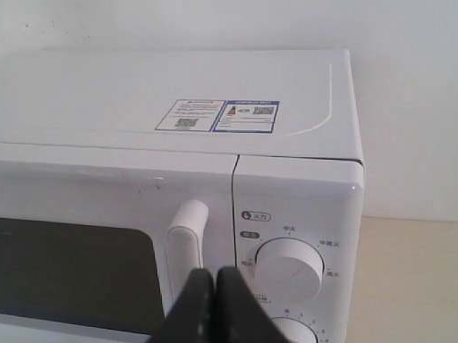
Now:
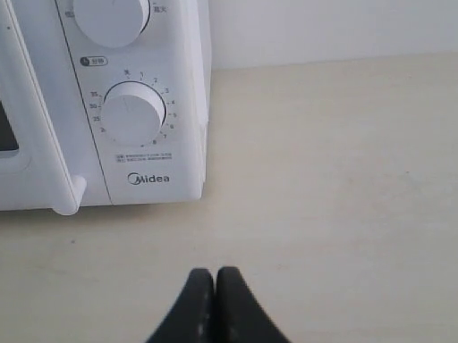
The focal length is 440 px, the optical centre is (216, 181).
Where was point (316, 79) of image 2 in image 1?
[447, 247]
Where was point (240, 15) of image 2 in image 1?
[370, 172]
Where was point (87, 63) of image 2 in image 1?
hidden
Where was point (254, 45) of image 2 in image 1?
[381, 198]
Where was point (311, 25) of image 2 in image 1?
[446, 189]
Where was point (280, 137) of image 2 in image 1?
[411, 326]
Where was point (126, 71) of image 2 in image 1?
[286, 310]
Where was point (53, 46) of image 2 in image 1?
hidden
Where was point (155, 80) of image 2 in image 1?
[313, 322]
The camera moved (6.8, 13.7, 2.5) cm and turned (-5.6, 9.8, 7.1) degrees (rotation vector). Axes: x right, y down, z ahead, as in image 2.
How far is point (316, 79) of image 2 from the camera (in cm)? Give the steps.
Same point in image 1: (447, 247)
Lens distortion: small
With the camera's turn undone = (447, 247) rotated by (5.6, -9.8, -7.1) degrees = (360, 178)
Shift in y = 178 - 79 = 99 px
Pixels from centre = 178 - 181 = -3 px
Depth = (focal length * move down - pixels from centre * move ahead) / shift = (440 * 13.7 - (-3) * 2.5) / 99 = (6028 - (-7.5)) / 99 = 6035.5 / 99 = 61.0 cm
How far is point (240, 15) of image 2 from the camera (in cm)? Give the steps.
Same point in image 1: (370, 172)
Lens distortion: small
With the camera's turn undone = (370, 172) rotated by (5.6, -9.8, -7.1) degrees = (286, 116)
Shift in y = 116 - 15 = 101 px
Pixels from centre = 116 - 181 = -65 px
Depth = (focal length * move down - pixels from centre * move ahead) / shift = (440 * 13.7 - (-65) * 2.5) / 101 = (6028 - (-162.5)) / 101 = 6190.5 / 101 = 61.3 cm
